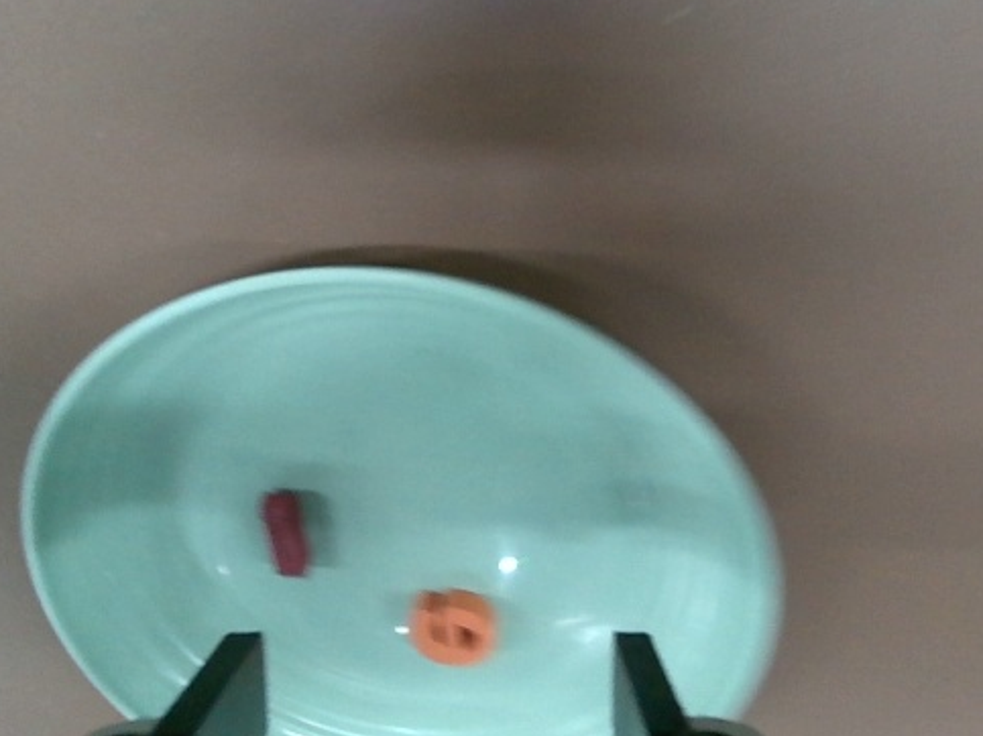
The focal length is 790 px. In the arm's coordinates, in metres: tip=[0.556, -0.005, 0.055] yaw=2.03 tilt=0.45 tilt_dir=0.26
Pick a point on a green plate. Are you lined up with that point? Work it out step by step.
Green plate: at (475, 444)
Going straight down, the gripper lands at: (468, 492)
Error right in the picture ≈ 0.002 m
Error up in the picture ≈ 0.016 m
Picture right, in the arm's axes = (cos(yaw), sin(yaw)) = (cos(2.03), sin(2.03)) = (-0.443, 0.896)
Picture up, in the arm's axes = (-sin(yaw), cos(yaw)) = (-0.896, -0.443)
Move = error right * picture right + error up * picture up = 0.002 * (-0.443, 0.896) + 0.016 * (-0.896, -0.443) = (-0.015, -0.005) m
Target = tip + move = (0.556, -0.005) + (-0.015, -0.005) = (0.541, -0.010) m
Length of the move = sqrt((-0.015)^2 + (-0.005)^2) = 0.016 m
Lined up (within 0.02 m)? 0.016 < 0.02, so yes
